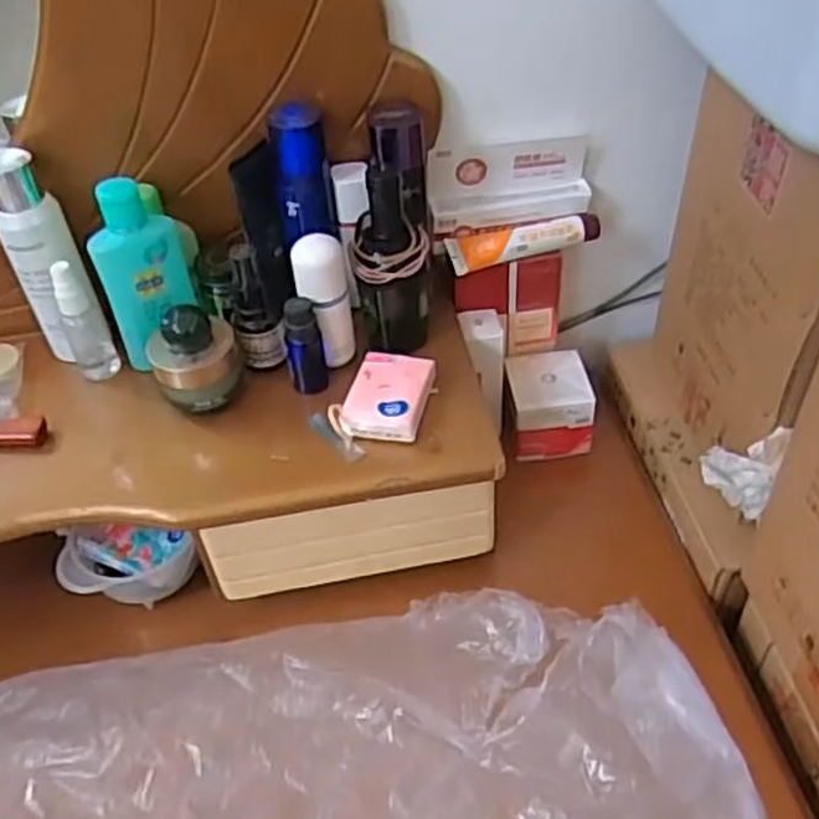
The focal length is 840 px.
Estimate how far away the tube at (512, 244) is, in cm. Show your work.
Edge pixels: (448, 257), (597, 217)
Actual size: about 12.9 cm
Size in pixels = sqrt((597 - 448)^2 + (257 - 217)^2) = 154 px
Distance from the camera = focal length * actual size / size in pixels = 840 * 12.9 / 154 = 70.4 cm
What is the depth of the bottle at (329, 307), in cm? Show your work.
Edge pixels: (313, 233), (337, 369)
Actual size: about 10.4 cm
Size in pixels = sqrt((337 - 313)^2 + (369 - 233)^2) = 138 px
Distance from the camera = focal length * actual size / size in pixels = 840 * 10.4 / 138 = 63.3 cm
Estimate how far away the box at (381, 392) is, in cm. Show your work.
Edge pixels: (345, 398), (428, 398)
Actual size: about 6.2 cm
Size in pixels = 428 - 345 = 83 px
Distance from the camera = focal length * actual size / size in pixels = 840 * 6.2 / 83 = 62.7 cm
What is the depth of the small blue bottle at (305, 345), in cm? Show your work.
Edge pixels: (293, 297), (314, 394)
Actual size: about 7.5 cm
Size in pixels = sqrt((314 - 293)^2 + (394 - 297)^2) = 99 px
Distance from the camera = focal length * actual size / size in pixels = 840 * 7.5 / 99 = 63.6 cm
